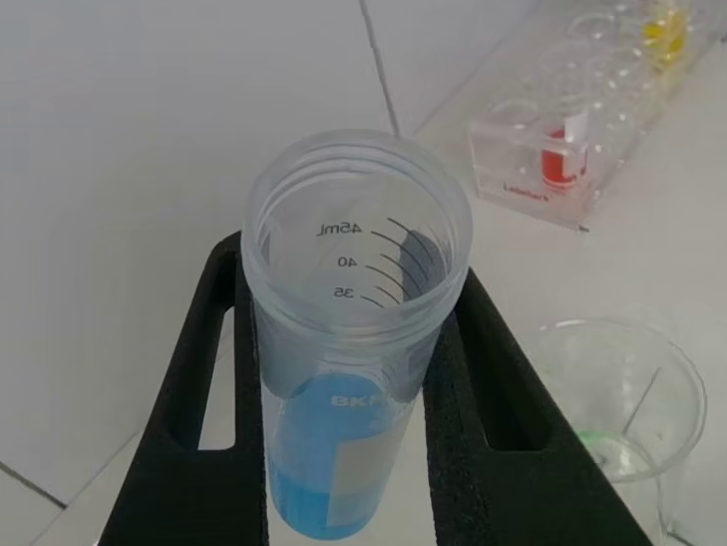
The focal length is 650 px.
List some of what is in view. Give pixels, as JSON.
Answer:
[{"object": "empty glass beaker", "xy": [617, 408]}]

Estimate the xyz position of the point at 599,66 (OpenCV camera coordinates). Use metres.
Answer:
(0.190, -0.169, 0.554)

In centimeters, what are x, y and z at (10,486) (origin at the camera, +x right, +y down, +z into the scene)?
(-22.9, 13.9, 38.9)

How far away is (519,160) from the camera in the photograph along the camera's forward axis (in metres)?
0.480

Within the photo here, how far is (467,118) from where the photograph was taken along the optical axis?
59.5 cm

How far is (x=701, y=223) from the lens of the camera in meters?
0.484

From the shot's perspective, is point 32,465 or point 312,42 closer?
point 32,465

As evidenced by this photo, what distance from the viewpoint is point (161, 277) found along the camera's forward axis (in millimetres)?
428

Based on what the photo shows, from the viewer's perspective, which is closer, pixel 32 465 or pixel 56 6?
pixel 56 6

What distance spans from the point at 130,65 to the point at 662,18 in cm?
44.9

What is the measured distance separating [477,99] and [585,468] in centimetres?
56.4

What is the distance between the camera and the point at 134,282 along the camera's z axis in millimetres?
412

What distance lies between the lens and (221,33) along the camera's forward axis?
400 mm

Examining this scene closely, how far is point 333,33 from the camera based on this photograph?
475 millimetres

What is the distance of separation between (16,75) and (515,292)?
1.161 ft

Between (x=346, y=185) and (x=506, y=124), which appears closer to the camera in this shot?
(x=346, y=185)

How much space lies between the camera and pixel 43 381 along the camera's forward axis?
1.254ft

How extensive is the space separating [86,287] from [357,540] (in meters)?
0.229
